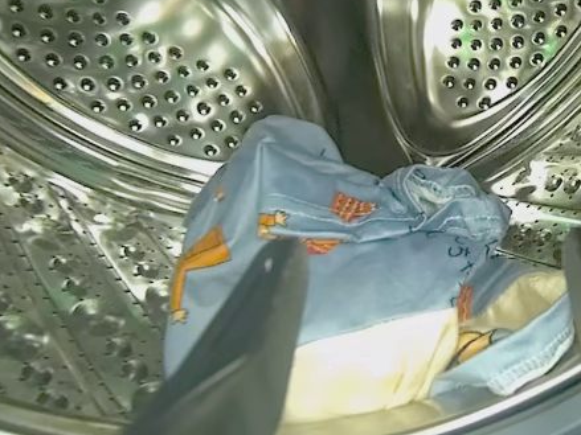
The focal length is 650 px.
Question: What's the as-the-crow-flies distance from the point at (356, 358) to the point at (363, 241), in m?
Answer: 0.05 meters

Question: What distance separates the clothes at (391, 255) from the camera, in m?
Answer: 0.26 meters

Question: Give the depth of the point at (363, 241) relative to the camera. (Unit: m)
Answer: 0.26 meters

